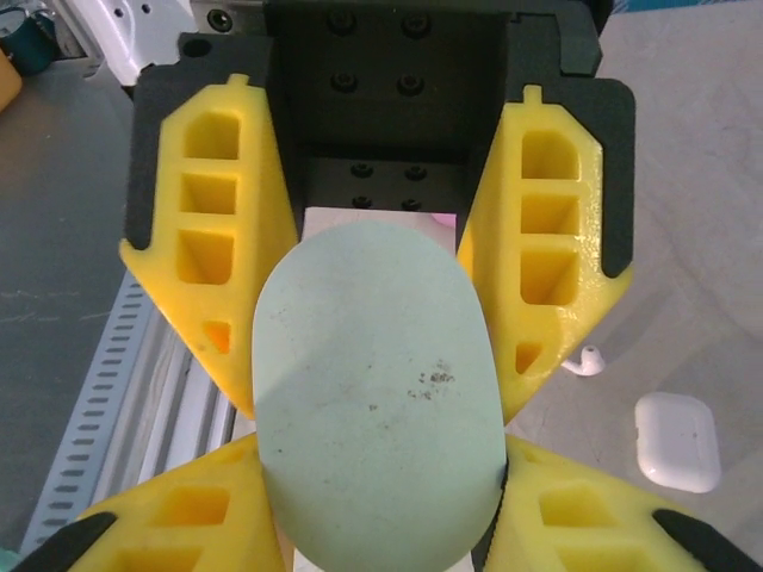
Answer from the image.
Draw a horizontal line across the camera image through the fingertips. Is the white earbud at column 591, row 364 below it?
no
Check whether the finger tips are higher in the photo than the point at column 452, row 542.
yes
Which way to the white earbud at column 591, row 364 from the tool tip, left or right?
right
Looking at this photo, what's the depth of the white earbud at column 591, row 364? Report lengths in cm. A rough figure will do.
33 cm
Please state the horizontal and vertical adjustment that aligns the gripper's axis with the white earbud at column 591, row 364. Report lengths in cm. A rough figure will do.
right by 15 cm, down by 12 cm
